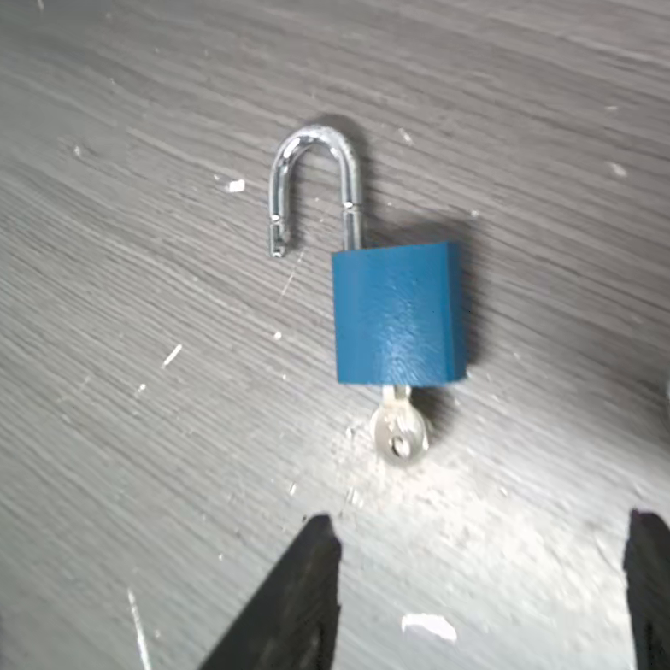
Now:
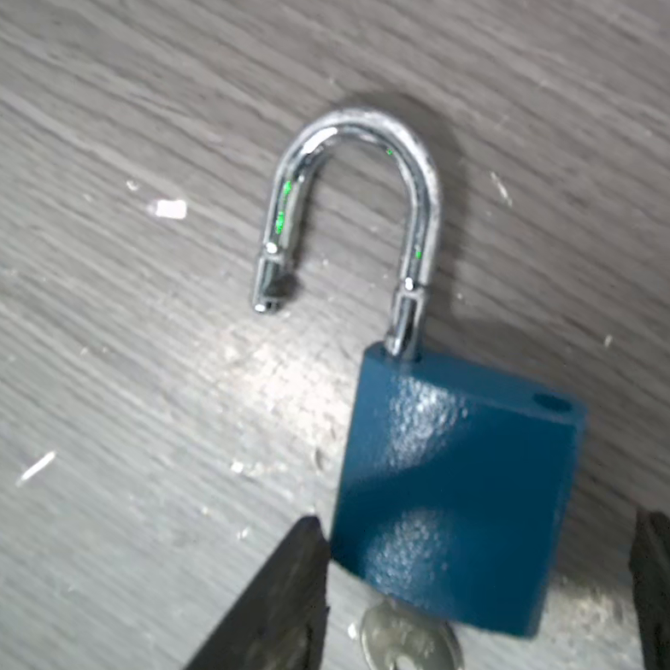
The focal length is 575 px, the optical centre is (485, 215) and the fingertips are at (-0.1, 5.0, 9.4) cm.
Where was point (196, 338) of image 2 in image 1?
[253, 259]
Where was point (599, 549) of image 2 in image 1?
[489, 350]
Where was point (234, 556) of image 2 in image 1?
[280, 393]
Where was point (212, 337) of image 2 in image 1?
[260, 258]
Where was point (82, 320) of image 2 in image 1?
[194, 260]
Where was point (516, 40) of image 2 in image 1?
[405, 52]
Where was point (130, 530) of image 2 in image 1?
[222, 386]
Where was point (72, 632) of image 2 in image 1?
[192, 461]
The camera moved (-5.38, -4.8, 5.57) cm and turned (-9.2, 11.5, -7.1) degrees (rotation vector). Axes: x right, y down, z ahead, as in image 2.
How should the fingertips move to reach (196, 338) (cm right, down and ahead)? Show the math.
Match in image 1: (253, 259)
Lens distortion: small
With the camera's turn undone = (253, 259) rotated by (9.2, -11.5, 7.1) degrees = (105, 126)
Parallax in y = 126 − 338 = -212 px
Pixels from centre = 126 − 215 = -89 px
Depth = (focal length × move down − pixels from centre × move ahead) / parallax = (575 × (-4.8) − (-89) × 5.57) / (-212) = (-2760 − (-495.73)) / (-212) = -2264.27 / (-212) = 10.7 cm
Right of the camera ≈ -5.4 cm
Down from the camera ≈ 2.1 cm
From the fingertips = (right, down, depth) − fingertips = (-5.4, 2.1, 10.7) − (-0.1, 5.0, 9.4) = (-5.3, -2.9, 1.3) cm
Between the fingers? no
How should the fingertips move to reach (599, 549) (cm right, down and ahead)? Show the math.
Match in image 1: (489, 350)
Lens distortion: small
With the camera's turn undone = (489, 350) rotated by (9.2, -11.5, 7.1) degrees = (362, 249)
Parallax in y = 249 − 549 = -300 px
Pixels from centre = 249 − 215 = 34 px
Depth = (focal length × move down − pixels from centre × move ahead) / parallax = (575 × (-4.8) − 34 × 5.57) / (-300) = (-2760 − 189.38) / (-300) = -2949.38 / (-300) = 9.8 cm
Right of the camera ≈ 2.0 cm
Down from the camera ≈ 5.3 cm
From the fingertips = (right, down, depth) − fingertips = (2.0, 5.3, 9.8) − (-0.1, 5.0, 9.4) = (2.1, 0.3, 0.4) cm
Between the fingers? maybe
